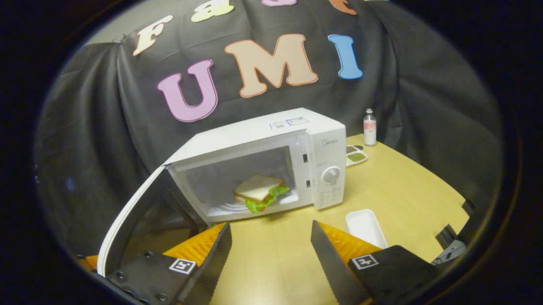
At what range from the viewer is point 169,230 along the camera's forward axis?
24.1 cm

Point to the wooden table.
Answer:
(404, 195)

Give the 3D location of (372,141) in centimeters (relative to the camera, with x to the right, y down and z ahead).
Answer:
(47.4, -6.5, 62.3)

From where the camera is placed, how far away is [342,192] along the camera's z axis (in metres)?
0.369

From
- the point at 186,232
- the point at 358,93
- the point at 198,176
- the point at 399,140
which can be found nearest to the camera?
the point at 186,232

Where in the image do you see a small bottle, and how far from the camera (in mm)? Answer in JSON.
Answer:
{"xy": [369, 127], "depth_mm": 601}

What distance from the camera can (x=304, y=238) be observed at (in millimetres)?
320

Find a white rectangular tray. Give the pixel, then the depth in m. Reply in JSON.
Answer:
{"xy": [366, 227], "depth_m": 0.278}

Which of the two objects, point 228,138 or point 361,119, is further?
point 361,119

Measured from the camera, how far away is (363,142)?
0.696 meters

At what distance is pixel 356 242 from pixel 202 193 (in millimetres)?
456

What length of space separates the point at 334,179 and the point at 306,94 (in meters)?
0.499

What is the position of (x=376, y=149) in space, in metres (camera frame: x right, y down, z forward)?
(0.486, -0.024, 0.607)

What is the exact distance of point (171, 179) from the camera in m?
0.318

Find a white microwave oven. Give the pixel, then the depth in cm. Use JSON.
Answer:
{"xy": [297, 143], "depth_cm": 33.2}

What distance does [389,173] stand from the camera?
0.443m

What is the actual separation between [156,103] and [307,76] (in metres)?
0.742

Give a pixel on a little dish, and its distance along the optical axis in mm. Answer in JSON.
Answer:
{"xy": [355, 156], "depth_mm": 589}

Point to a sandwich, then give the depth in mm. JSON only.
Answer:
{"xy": [259, 192], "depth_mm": 403}

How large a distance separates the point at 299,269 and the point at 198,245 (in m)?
0.280

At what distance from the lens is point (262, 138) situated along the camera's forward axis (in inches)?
12.58

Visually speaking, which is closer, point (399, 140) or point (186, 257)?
point (186, 257)

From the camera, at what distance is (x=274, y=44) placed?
53.7cm
